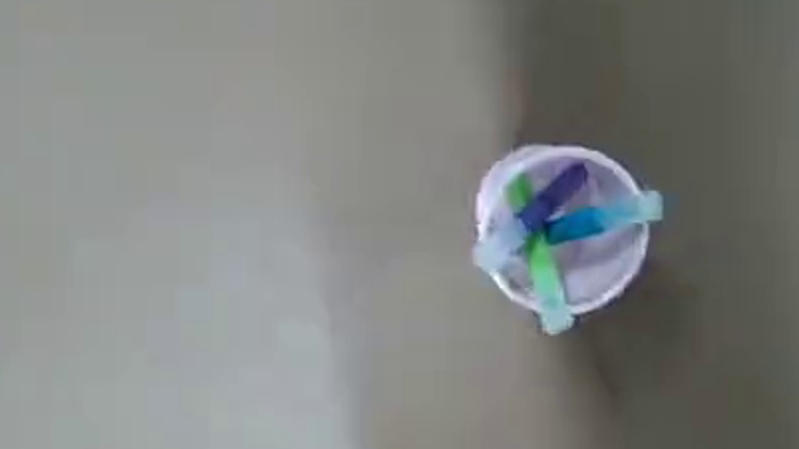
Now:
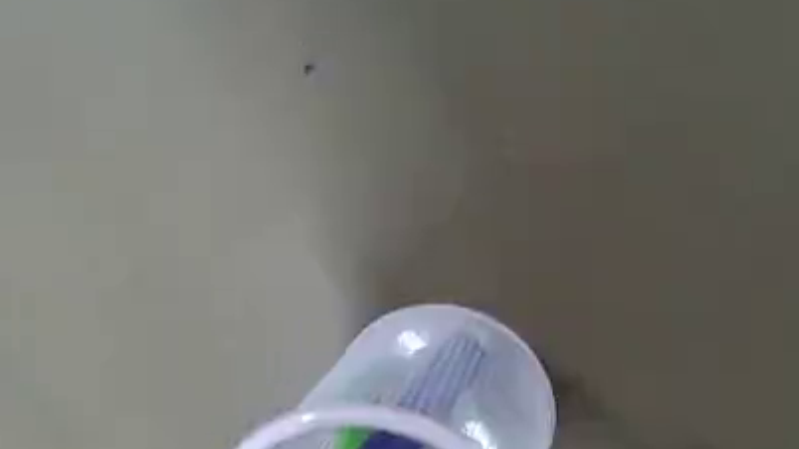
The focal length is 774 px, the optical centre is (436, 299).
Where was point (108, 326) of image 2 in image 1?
[360, 99]
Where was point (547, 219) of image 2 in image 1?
[638, 118]
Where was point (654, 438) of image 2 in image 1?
[648, 252]
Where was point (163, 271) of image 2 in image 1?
[413, 77]
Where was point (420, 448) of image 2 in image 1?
[561, 205]
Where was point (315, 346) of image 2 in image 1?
[486, 149]
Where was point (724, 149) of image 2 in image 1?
[730, 112]
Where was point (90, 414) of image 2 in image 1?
[320, 151]
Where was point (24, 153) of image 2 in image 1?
out of view
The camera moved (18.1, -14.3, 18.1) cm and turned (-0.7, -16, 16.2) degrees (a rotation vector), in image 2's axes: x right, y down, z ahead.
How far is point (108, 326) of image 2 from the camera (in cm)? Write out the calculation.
In image 1: (360, 99)
Lens distortion: small
With the camera's turn undone = (360, 99) rotated by (0.7, 16, -16.2) degrees = (520, 87)
Parallax in x = 520 - 108 = 412 px
Pixels from centre = 520 - 436 = 84 px
Depth = (focal length * move right - pixels from centre * move ahead) / parallax = (774 * 18.1 - 84 * 18.1) / 412 = (14009.4 - 1520.4) / 412 = 12489 / 412 = 30.3 cm
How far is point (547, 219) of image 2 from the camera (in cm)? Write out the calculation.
In image 1: (638, 118)
Lens distortion: small
With the camera's turn undone = (638, 118) rotated by (0.7, 16, -16.2) degrees = (821, -1)
Parallax in x = 821 - 547 = 274 px
Pixels from centre = 821 - 436 = 385 px
Depth = (focal length * move right - pixels from centre * move ahead) / parallax = (774 * 18.1 - 385 * 18.1) / 274 = (14009.4 - 6968.5) / 274 = 7040.9 / 274 = 25.7 cm
